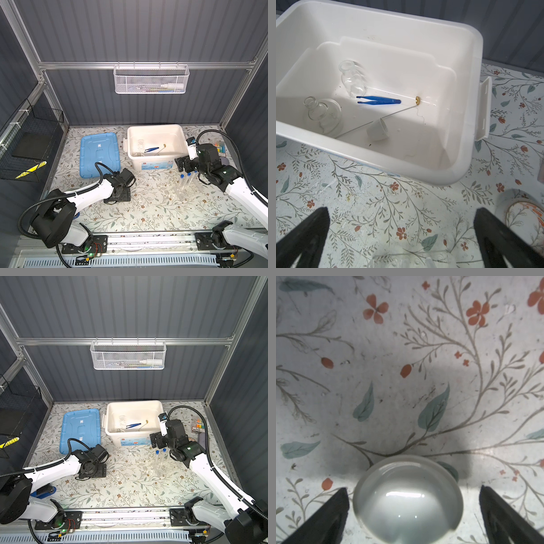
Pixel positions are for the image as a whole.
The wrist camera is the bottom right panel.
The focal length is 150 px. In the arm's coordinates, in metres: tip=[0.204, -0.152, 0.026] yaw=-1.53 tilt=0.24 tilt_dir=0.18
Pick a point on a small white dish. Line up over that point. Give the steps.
Small white dish: at (409, 501)
Where the gripper would land: (413, 490)
Gap right in the image ≈ -0.003 m
Gap up in the image ≈ -0.007 m
Image right, in the arm's axes = (cos(yaw), sin(yaw)) = (cos(-1.53), sin(-1.53)) = (0.041, -0.999)
Image up, in the arm's axes = (-sin(yaw), cos(yaw)) = (0.999, 0.041)
Move = gap right × image right + gap up × image up = -0.003 × (0.041, -0.999) + (-0.007) × (0.999, 0.041) = (-0.007, 0.003) m
Goal = tip + move = (0.204, -0.152) + (-0.007, 0.003) = (0.197, -0.149) m
Length of the move = √((-0.007)² + 0.003²) = 0.008 m
Lined up to begin with (within 0.02 m)? 0.008 < 0.02, so yes
